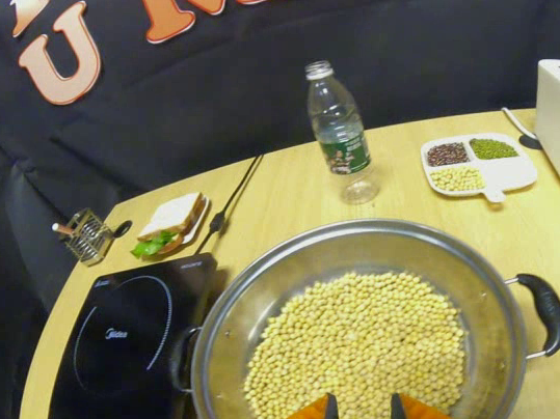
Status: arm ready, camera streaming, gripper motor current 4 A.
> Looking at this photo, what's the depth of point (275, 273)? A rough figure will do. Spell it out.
thirteen inches
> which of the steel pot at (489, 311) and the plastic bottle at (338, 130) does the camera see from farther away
the plastic bottle
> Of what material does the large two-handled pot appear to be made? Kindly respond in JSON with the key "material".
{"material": "metal"}
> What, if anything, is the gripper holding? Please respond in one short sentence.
The gripper does not appear to be holding anything.
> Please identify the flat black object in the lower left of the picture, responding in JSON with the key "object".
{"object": "induction cooktop"}
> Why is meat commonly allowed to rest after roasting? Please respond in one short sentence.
Resting helps the meat retain its juices when it is carved.
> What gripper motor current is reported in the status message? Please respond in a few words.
4 A
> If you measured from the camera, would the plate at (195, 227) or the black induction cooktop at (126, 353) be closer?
the black induction cooktop
